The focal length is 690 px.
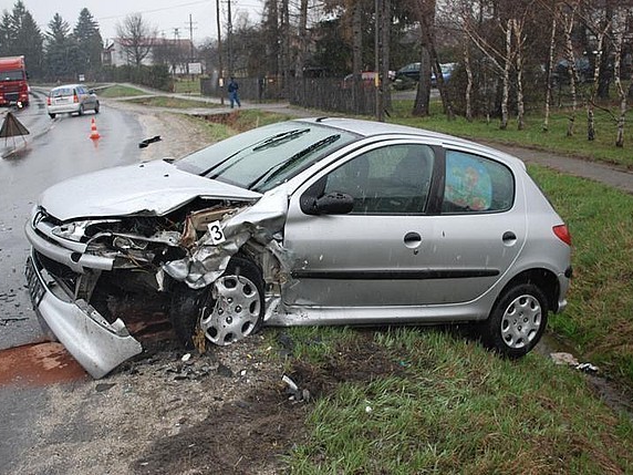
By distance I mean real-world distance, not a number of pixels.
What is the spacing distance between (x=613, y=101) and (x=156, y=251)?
2738cm

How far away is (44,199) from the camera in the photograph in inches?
203

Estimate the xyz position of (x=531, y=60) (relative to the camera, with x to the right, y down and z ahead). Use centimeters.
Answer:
(820, -675, 2652)

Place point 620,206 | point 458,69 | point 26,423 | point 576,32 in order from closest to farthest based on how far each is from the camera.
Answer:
point 26,423, point 620,206, point 576,32, point 458,69

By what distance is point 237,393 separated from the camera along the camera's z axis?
4.12 meters

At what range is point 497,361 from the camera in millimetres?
5386

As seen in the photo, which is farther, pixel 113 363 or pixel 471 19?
pixel 471 19

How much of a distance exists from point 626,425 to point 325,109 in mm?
32164

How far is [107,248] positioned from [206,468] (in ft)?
5.74

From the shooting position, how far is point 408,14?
116 feet

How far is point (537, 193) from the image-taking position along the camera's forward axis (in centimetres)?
589

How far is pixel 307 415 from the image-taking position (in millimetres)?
3828

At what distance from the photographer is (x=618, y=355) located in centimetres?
697

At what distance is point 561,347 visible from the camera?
7.49 metres

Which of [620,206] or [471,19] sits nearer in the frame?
[620,206]

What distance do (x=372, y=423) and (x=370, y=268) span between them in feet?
4.89

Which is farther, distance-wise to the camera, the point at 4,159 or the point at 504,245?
the point at 4,159

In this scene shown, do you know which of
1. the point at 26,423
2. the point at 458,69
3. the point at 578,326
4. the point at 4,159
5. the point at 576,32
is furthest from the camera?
the point at 458,69

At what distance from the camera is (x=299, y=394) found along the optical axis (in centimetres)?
407

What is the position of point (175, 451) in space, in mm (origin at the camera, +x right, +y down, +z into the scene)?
(-714, 1080, 3506)

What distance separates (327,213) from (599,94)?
26.4 m

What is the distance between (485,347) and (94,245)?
324 cm

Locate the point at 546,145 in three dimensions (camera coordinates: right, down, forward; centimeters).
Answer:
(619, -248, 1877)
